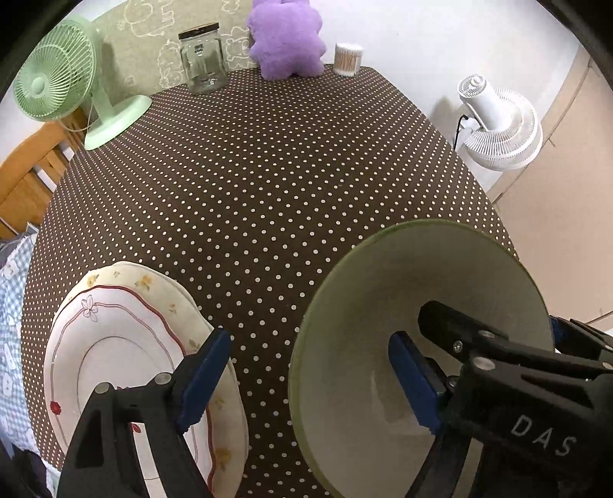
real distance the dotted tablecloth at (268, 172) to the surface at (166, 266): 13.6 cm
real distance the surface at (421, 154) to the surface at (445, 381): 28.7 cm
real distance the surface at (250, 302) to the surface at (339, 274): 10.9 cm
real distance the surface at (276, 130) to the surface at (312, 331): 27.0 cm
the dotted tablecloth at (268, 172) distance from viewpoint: 22.7 cm
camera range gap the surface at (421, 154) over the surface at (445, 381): 19.3 cm
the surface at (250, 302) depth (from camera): 17.3 cm
